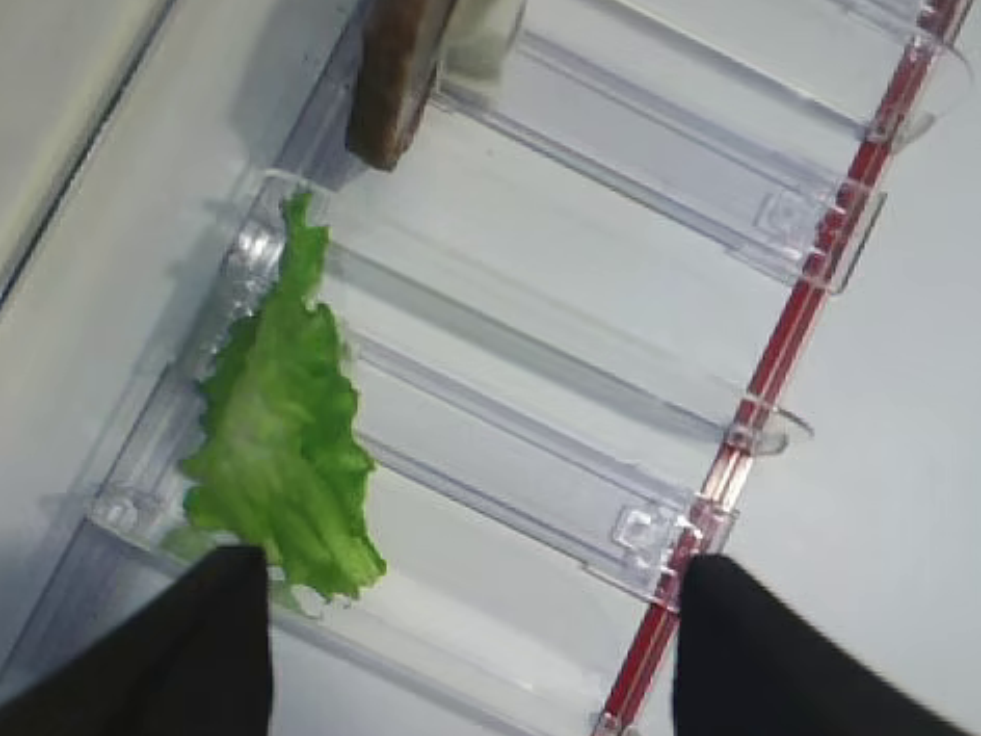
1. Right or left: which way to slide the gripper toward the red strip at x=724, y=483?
right
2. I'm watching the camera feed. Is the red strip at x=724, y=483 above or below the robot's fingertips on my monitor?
above
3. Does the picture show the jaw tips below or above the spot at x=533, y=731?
above
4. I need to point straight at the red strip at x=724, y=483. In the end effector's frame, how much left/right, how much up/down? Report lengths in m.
right by 0.080 m / down by 0.083 m
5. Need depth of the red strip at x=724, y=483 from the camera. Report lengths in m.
about 0.337 m
